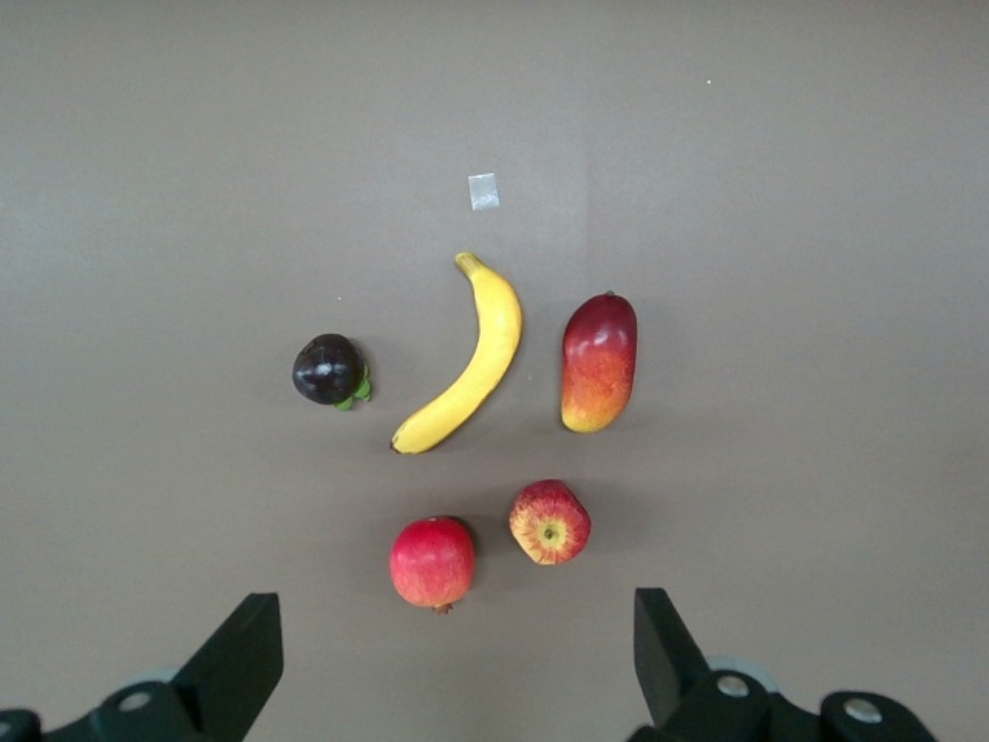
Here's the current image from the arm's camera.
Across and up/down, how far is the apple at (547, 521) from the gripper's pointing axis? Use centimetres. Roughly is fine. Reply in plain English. In the gripper frame, pointing the fingers straight at the apple at (547, 521) calls for a shift of 5 cm right and 9 cm down.
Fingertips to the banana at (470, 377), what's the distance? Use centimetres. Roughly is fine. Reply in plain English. The Euclidean distance from the gripper fingertips to the banana at (470, 377) is 36 cm.
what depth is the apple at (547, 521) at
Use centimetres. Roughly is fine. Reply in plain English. From the look of it, the apple at (547, 521) is 51 cm from the camera.
